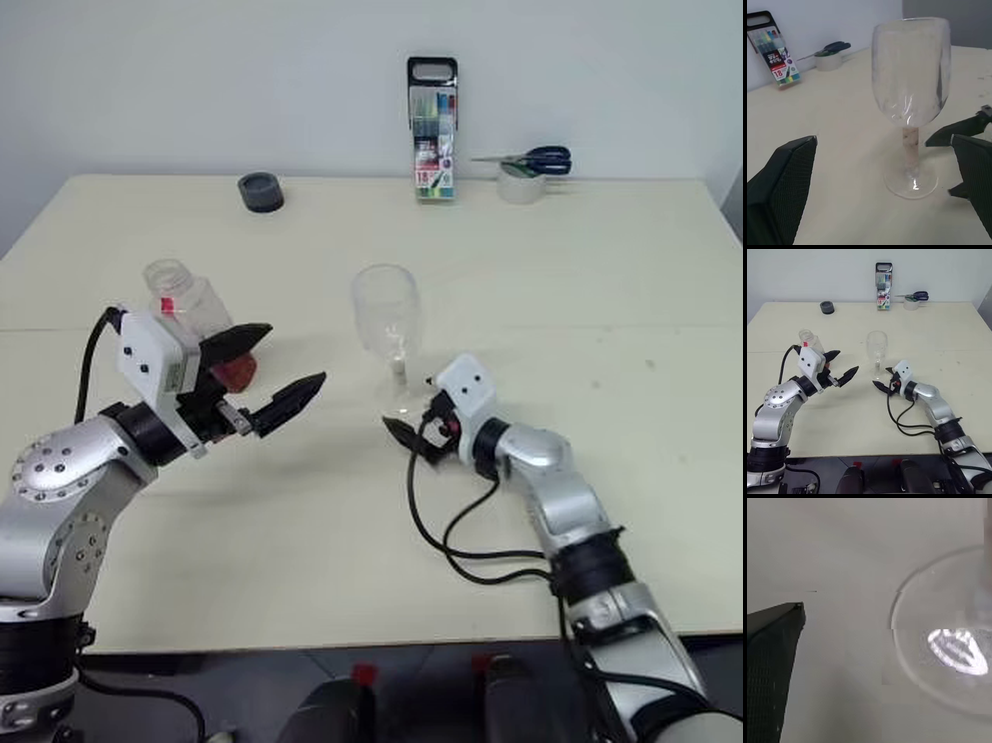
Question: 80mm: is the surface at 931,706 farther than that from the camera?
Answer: Yes.

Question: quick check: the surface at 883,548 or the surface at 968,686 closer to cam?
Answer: The surface at 968,686.

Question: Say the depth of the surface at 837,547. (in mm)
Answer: About 172mm.

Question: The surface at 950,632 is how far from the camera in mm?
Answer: About 138mm.

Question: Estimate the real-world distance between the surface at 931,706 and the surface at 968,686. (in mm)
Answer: About 12mm.

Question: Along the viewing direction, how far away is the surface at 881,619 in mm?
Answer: About 145mm.

